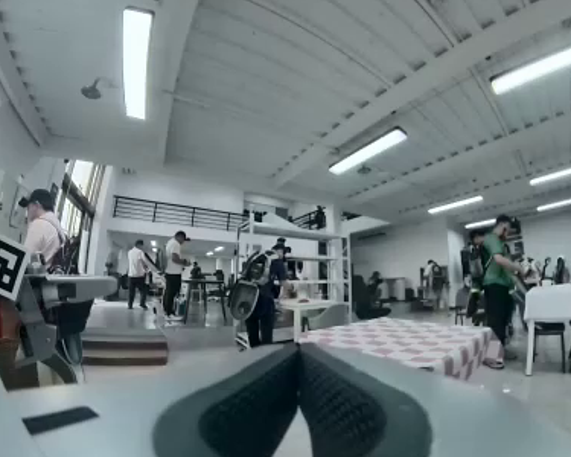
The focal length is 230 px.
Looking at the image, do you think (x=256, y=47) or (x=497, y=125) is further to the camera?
(x=497, y=125)

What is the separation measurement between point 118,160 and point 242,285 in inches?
111.17

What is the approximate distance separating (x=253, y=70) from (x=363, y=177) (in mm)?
2909

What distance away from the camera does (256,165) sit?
12.729 feet

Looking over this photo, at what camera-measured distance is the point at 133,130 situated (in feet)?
9.051

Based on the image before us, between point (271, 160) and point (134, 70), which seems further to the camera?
point (271, 160)

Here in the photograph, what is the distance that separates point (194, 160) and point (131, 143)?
102.8 centimetres

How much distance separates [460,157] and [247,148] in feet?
11.226

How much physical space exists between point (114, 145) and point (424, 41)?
13.738 ft

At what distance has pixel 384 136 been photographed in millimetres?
2281

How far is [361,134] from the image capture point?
2.898 m

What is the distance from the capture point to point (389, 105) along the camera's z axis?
81.78 inches

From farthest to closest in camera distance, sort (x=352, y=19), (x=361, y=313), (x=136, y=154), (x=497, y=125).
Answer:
1. (x=361, y=313)
2. (x=136, y=154)
3. (x=497, y=125)
4. (x=352, y=19)

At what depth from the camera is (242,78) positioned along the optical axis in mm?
2054

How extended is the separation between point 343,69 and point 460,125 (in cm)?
185.2

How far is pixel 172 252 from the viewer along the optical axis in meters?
4.057

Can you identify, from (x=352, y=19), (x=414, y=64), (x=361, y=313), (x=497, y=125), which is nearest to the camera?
(x=352, y=19)

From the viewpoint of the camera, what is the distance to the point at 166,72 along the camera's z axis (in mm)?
1843

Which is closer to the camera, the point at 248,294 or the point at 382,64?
the point at 382,64

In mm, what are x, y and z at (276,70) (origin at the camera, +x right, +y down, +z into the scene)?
(-111, -1507, 1948)

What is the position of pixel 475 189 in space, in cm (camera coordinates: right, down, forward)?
(425.3, -89.3, 412.4)

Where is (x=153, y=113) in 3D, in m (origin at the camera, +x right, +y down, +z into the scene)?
(-1.617, -1.376, 2.431)

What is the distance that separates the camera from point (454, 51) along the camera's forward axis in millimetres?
1383
